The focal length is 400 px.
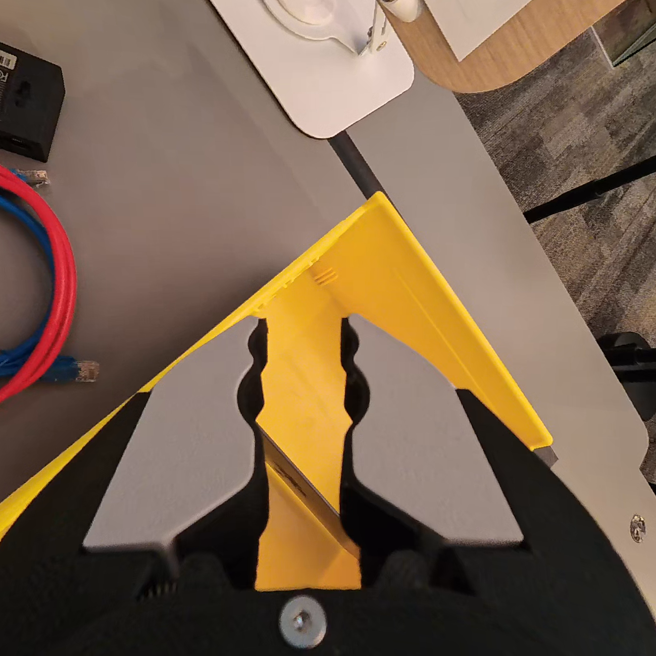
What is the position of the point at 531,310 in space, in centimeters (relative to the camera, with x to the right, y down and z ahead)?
(22.7, -1.9, 45.9)

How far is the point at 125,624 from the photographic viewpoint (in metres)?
0.05

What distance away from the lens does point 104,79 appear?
0.28m

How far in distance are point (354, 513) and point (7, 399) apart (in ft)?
0.80

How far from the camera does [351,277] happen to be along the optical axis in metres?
0.30

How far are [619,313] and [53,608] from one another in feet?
7.37

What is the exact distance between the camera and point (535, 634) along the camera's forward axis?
49mm

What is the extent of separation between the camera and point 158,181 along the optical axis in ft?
0.93

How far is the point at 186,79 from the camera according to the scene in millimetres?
303

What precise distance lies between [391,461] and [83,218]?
0.27 m

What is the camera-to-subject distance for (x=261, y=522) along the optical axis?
0.07 metres

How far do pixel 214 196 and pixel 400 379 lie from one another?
253 millimetres

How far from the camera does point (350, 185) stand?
14.29 inches

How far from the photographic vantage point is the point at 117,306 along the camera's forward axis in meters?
0.26

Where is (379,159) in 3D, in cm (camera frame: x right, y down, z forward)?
(4.7, -15.7, 38.3)

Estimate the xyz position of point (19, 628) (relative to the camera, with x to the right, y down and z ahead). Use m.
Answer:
(-0.041, 0.040, 0.049)
